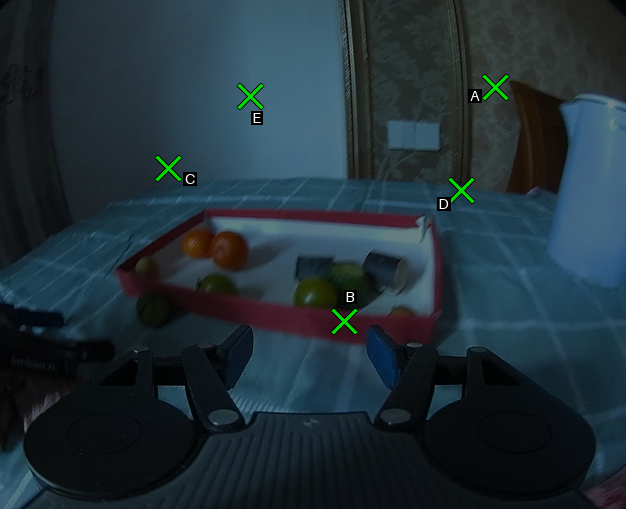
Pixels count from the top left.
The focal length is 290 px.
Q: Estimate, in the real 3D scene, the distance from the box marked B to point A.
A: 107.7 centimeters
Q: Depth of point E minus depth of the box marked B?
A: 64.4 centimeters
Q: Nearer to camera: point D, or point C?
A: point D
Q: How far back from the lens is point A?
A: 75.3 centimeters
